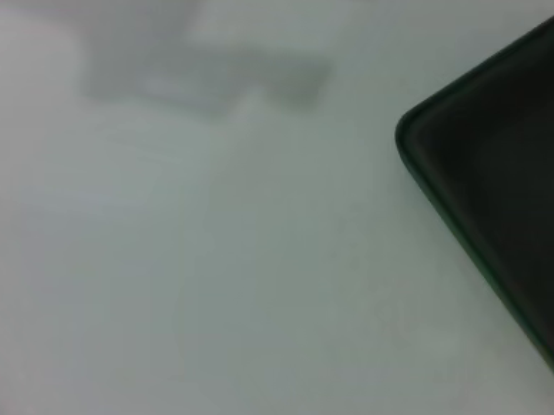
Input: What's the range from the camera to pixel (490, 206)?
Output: ~0.236 metres
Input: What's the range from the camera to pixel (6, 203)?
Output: ~0.294 metres
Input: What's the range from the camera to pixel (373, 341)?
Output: ~0.240 metres
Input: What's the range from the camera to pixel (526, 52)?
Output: ~0.250 metres
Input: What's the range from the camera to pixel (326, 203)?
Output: ~0.261 metres
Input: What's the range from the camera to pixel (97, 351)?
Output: ~0.264 metres
